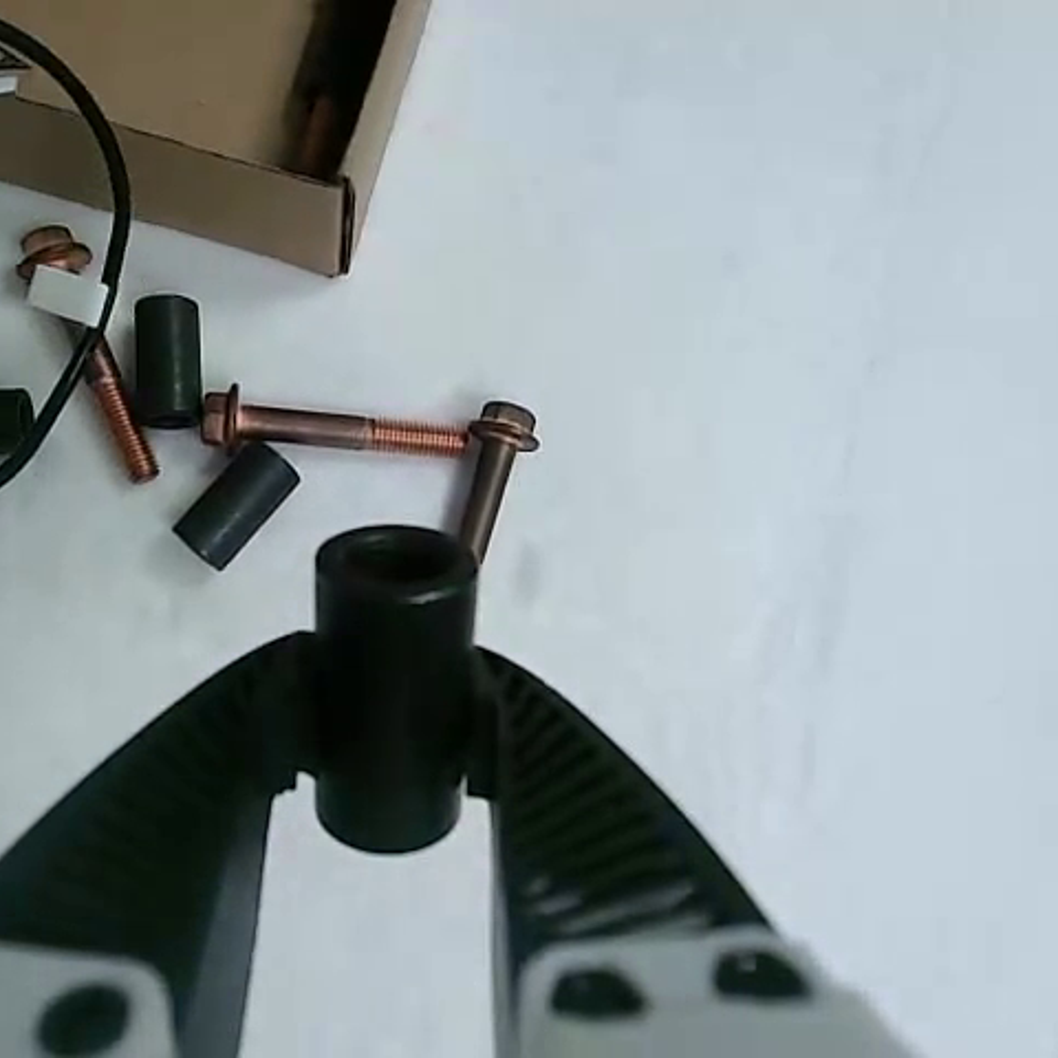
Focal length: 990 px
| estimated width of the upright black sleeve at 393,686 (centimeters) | 2.1 |
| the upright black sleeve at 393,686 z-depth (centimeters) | 11.8 |
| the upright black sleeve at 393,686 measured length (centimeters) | 4.2 |
